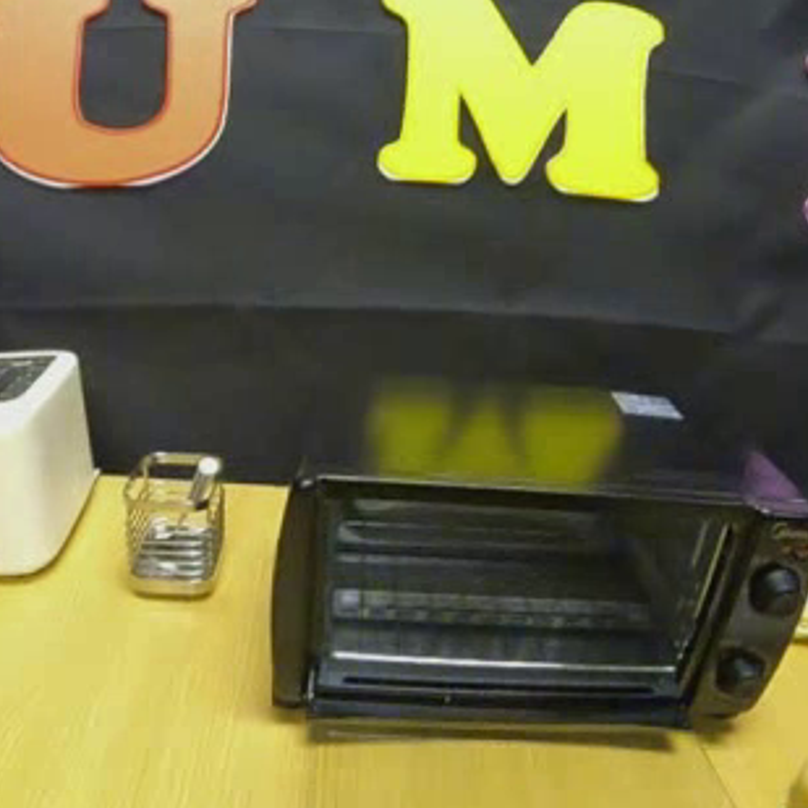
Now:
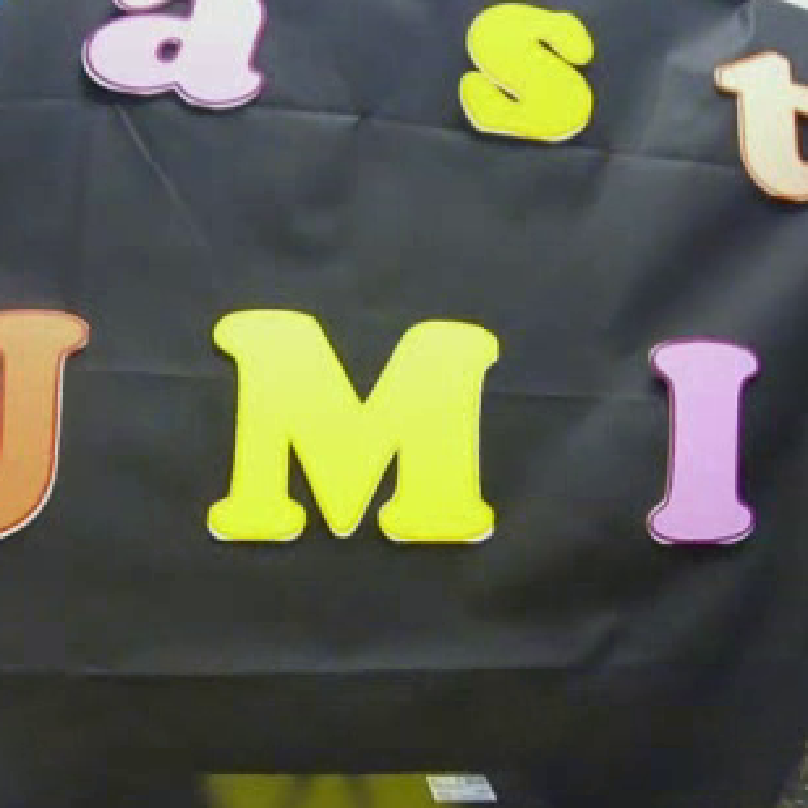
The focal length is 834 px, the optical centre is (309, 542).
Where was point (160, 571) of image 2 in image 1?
[331, 208]
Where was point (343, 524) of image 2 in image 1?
[513, 172]
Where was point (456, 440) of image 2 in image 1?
[622, 107]
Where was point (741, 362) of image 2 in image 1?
out of view
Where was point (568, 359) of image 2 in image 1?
[730, 51]
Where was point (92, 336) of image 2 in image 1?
out of view
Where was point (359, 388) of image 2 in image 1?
[528, 52]
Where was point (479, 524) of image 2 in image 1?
[645, 185]
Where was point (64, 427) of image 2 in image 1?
[233, 76]
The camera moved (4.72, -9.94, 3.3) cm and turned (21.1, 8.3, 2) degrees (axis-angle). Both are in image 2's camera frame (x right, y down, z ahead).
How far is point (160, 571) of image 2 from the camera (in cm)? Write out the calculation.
Same point in image 1: (331, 208)
Lens distortion: too large to triangulate
Estimated depth ≈ 85.6 cm
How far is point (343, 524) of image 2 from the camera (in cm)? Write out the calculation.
Same point in image 1: (513, 172)
Lens distortion: too large to triangulate
Estimated depth ≈ 89.4 cm
